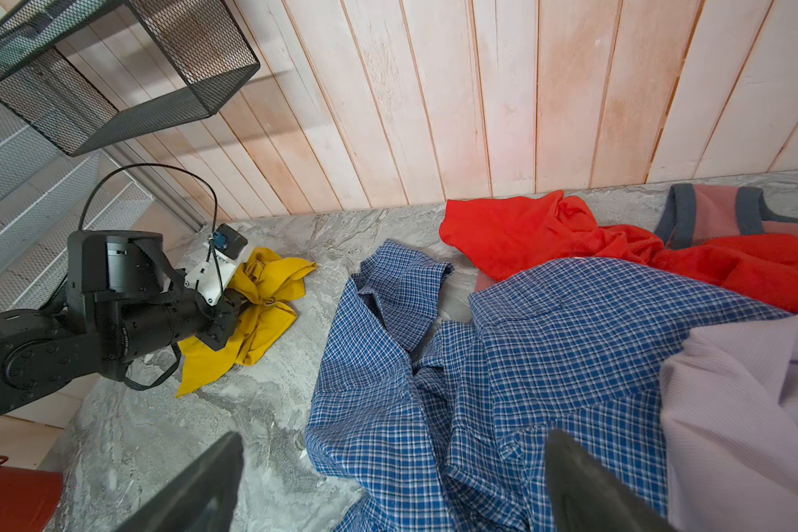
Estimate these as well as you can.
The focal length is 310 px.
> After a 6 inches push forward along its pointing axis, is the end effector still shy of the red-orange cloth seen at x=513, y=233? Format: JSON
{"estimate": true}
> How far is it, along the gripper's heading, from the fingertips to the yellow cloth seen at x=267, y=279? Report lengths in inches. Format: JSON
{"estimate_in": 14.7}
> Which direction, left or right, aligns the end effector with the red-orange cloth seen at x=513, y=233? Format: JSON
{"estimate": "right"}
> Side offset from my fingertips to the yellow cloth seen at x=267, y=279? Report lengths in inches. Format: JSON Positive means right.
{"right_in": -7.7}
